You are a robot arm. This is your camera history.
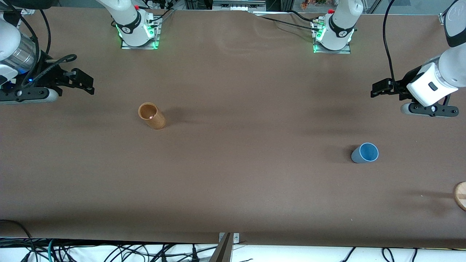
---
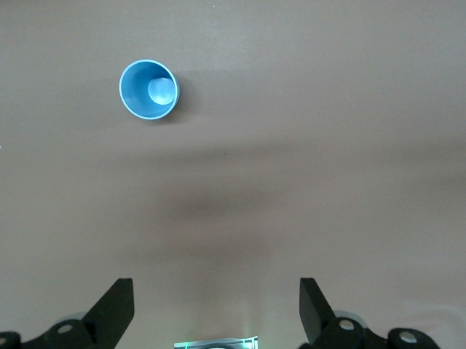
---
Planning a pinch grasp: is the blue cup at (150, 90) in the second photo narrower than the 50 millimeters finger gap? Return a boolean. false
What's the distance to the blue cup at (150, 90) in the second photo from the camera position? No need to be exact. 474 millimeters
